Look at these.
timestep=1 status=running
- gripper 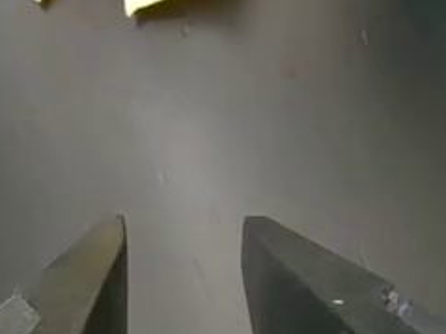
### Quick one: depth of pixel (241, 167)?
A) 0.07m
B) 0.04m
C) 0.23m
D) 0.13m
C)

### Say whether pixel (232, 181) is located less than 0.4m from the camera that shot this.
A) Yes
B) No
A)

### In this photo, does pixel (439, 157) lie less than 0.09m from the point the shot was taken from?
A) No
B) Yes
A)

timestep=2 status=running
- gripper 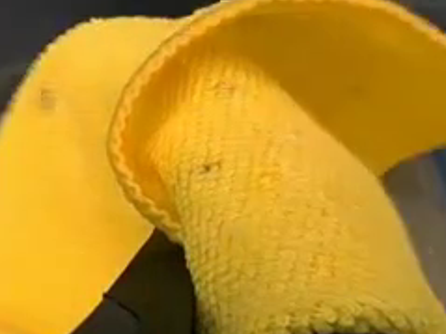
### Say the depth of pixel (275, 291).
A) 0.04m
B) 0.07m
B)

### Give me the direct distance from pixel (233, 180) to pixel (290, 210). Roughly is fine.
0.01m

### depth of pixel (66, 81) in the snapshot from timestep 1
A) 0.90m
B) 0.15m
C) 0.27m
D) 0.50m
C)

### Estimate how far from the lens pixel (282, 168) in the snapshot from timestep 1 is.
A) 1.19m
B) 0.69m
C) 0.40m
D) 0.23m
D)

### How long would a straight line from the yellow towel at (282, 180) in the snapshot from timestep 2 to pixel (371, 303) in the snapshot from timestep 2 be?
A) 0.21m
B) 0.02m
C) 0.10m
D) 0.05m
B)

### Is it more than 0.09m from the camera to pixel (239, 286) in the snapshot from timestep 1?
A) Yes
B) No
A)

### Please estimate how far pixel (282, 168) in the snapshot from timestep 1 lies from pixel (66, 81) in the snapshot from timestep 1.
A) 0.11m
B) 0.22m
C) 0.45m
A)

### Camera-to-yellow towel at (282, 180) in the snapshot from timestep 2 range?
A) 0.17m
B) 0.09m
B)

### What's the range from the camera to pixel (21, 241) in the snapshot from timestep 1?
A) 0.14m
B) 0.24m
B)

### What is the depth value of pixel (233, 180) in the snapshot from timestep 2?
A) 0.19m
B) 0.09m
B)

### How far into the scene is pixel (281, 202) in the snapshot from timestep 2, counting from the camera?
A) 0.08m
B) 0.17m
A)

